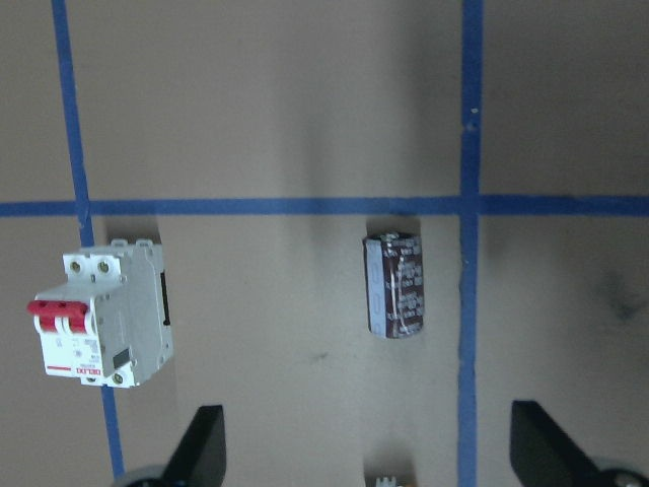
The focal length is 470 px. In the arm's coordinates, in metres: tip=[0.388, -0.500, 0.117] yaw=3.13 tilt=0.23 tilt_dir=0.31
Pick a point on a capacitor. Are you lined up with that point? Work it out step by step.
Capacitor: pixel (393, 285)
Where the gripper would land: (388, 325)
Offset right in the picture ≈ 0.004 m
Offset up in the picture ≈ 0.022 m
Picture right, in the arm's axes = (cos(yaw), sin(yaw)) = (cos(3.13), sin(3.13)) = (-1.000, 0.012)
Picture up, in the arm's axes = (-sin(yaw), cos(yaw)) = (-0.012, -1.000)
Move = offset right · picture right + offset up · picture up = 0.004 · (-1.000, 0.012) + 0.022 · (-0.012, -1.000) = (-0.004, -0.022) m
New position = tip + move = (0.388, -0.500) + (-0.004, -0.022) = (0.384, -0.522) m
Distance to move = √((-0.004)² + (-0.022)²) = 0.022 m
Lined up (within 0.02 m)? 0.022 ≥ 0.02, so no
